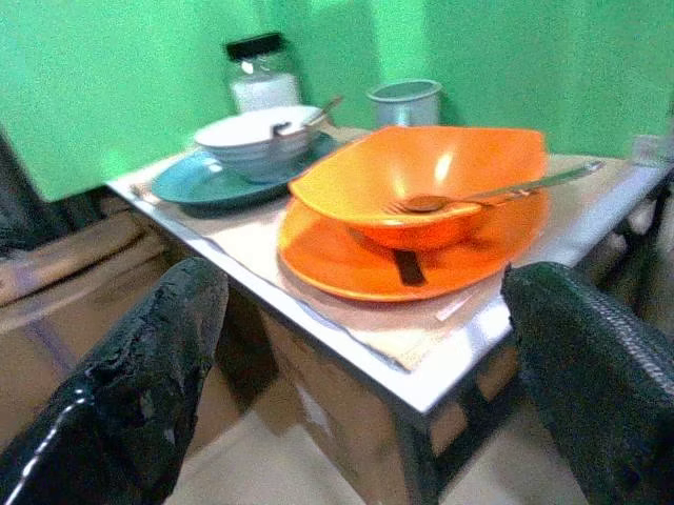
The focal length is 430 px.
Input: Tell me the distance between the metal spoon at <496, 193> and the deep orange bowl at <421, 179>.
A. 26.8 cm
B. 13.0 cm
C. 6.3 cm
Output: B
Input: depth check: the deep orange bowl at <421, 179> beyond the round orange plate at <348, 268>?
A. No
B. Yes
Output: B
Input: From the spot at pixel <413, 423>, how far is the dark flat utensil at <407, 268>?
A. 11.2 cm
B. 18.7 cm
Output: A
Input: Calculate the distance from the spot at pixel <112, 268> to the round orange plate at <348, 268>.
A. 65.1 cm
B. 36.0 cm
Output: A
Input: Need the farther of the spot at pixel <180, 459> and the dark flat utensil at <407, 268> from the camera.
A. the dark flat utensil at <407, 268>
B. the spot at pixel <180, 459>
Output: A
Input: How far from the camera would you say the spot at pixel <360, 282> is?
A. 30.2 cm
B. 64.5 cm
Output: A
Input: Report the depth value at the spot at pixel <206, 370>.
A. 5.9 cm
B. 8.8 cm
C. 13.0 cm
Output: B
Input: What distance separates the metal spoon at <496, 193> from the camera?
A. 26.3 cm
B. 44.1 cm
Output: A
